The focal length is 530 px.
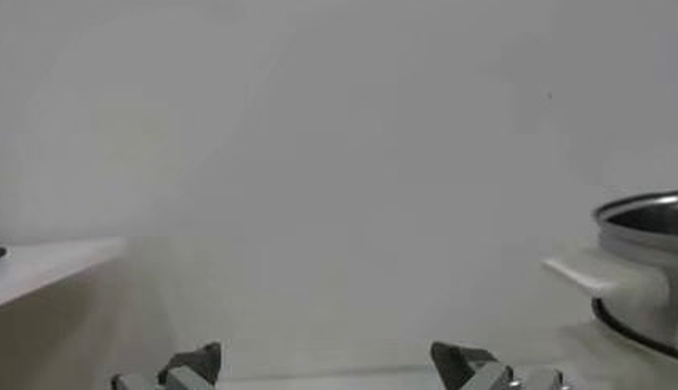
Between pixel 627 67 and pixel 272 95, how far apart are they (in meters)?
0.414

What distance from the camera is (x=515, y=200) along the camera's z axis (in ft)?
2.153

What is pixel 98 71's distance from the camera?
660mm

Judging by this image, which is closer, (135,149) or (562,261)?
(562,261)

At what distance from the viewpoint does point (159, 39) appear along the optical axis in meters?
0.654

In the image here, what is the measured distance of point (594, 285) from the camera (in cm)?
33.3

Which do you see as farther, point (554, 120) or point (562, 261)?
point (554, 120)

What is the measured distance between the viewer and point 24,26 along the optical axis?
0.659 meters

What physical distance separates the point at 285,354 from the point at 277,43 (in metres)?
0.399

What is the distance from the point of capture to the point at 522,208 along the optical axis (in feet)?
2.156

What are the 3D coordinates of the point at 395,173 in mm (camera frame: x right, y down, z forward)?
(68, -26, 659)

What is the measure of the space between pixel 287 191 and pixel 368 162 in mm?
108

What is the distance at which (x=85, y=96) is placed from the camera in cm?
66.4

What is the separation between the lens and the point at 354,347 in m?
0.686

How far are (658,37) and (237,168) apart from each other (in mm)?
511

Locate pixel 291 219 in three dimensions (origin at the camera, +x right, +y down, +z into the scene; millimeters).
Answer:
(-62, 32, 670)

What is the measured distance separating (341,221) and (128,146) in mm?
292

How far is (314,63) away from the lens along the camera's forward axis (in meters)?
0.649

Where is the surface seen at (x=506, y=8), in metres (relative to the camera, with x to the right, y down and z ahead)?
(0.191, -0.213, 0.633)

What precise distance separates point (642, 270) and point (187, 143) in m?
0.518
